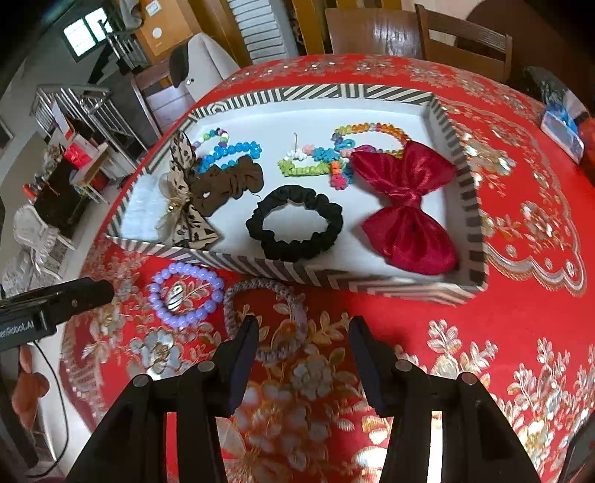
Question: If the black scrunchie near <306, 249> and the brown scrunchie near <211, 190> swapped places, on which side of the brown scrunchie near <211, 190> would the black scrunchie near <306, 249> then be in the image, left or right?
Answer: Left

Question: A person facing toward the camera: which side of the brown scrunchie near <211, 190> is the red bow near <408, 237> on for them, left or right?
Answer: Left

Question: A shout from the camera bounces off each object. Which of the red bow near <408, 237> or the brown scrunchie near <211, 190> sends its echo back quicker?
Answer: The red bow

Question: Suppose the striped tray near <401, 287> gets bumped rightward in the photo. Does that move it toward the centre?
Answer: No

